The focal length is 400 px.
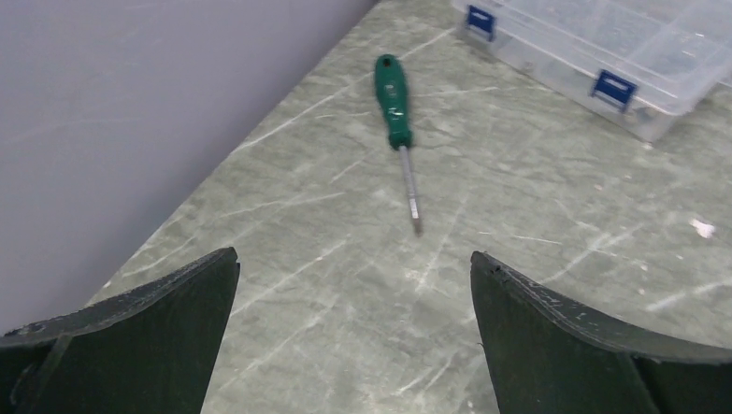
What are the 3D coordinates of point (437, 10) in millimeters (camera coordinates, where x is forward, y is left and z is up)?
(398, -70, 194)

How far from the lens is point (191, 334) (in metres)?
0.112

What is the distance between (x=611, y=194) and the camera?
266 mm

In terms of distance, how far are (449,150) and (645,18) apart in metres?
0.171

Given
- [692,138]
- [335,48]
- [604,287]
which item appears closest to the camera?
[604,287]

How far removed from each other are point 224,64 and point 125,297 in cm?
27.0

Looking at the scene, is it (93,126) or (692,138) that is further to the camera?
(692,138)

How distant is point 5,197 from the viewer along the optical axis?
0.769ft

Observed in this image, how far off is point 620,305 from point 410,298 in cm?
12.0

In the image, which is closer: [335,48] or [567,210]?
[567,210]

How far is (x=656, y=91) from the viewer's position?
25.3cm

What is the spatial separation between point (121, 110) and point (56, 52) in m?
0.049

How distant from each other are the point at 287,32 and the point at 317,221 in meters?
0.190

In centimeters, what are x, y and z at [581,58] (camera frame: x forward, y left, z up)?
(28.2, -15.2, 10.5)

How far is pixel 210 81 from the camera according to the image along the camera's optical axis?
0.320 meters

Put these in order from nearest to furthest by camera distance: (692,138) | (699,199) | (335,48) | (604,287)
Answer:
(604,287), (699,199), (692,138), (335,48)

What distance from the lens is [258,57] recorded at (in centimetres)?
35.0

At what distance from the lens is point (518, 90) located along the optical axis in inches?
12.88

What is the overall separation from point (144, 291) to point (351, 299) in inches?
6.45

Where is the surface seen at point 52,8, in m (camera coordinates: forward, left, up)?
(0.218, 0.168, 0.107)

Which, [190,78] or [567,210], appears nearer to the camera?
[567,210]

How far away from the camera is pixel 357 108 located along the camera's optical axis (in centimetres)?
34.1

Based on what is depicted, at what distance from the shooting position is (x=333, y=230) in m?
0.282
